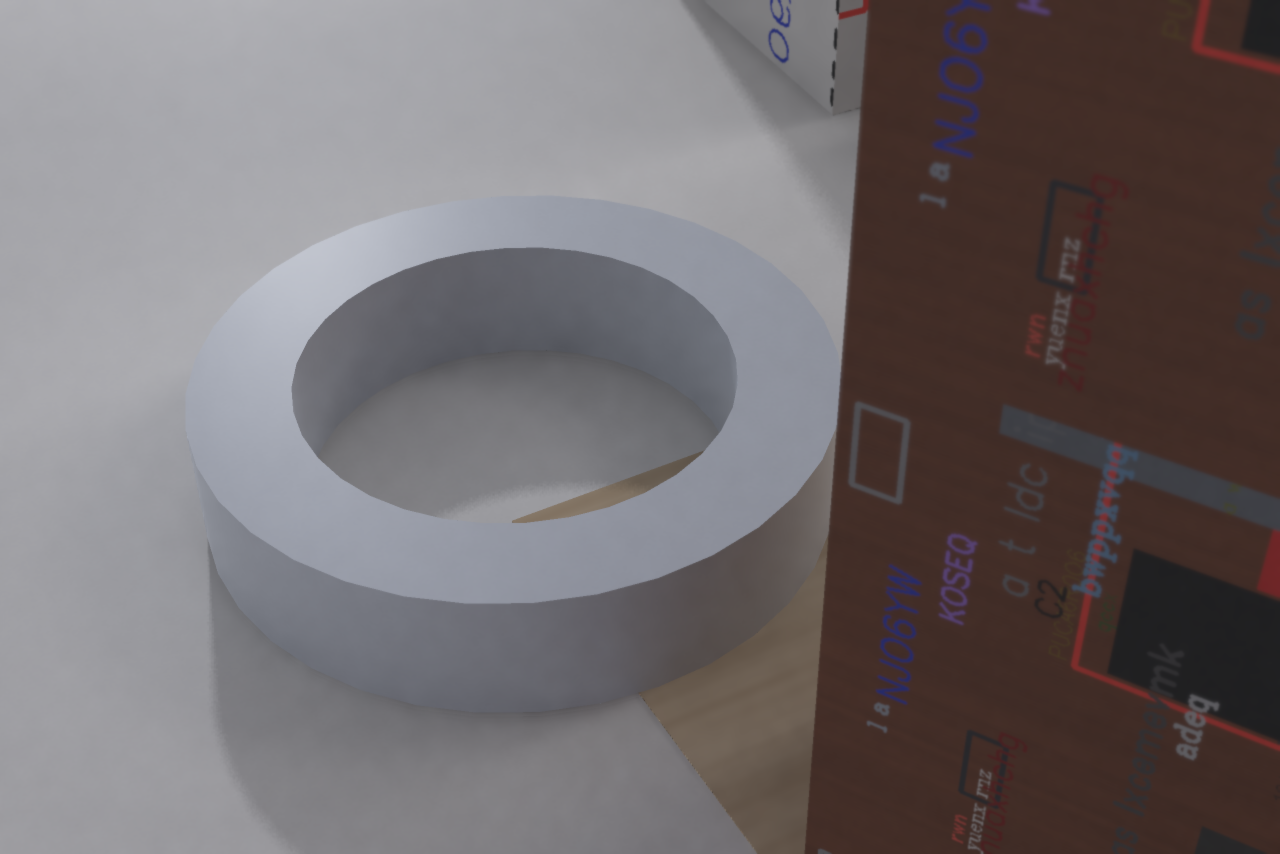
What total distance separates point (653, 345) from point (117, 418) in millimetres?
101

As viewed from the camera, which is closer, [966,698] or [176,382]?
[966,698]

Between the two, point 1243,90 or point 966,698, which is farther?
point 966,698

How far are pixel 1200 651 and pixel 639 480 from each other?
15.3 centimetres

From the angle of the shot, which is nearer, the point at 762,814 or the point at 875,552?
the point at 875,552

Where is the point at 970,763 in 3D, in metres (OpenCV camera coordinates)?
(0.040, 0.041, 0.235)

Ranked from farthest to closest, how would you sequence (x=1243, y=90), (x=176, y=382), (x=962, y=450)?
(x=176, y=382) > (x=962, y=450) > (x=1243, y=90)

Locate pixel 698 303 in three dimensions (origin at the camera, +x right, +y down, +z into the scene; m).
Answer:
(0.010, -0.022, 0.347)

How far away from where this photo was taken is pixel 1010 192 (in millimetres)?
186

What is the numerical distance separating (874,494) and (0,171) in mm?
276

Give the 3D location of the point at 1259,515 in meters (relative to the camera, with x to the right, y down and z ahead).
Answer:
(0.061, 0.009, 0.192)

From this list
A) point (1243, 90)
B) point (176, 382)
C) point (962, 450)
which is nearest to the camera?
point (1243, 90)

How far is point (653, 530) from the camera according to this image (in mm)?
300

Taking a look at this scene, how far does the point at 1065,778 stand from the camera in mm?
228

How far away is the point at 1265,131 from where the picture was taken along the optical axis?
0.168 m

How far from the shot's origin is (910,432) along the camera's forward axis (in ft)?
0.689

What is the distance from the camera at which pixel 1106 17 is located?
0.170 metres

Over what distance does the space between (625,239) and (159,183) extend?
0.121 m

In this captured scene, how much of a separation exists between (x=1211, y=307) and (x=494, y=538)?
143 millimetres

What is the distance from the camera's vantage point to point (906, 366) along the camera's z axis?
205 mm

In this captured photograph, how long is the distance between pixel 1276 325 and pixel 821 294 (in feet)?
0.699

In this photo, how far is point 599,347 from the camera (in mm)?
372

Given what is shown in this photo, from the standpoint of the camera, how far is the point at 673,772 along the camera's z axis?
29.4cm
